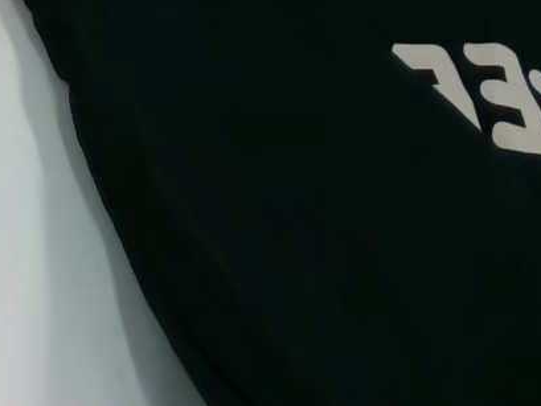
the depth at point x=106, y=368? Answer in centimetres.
21.1 centimeters.

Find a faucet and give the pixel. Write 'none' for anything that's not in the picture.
none

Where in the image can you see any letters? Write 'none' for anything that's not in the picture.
x=535, y=111

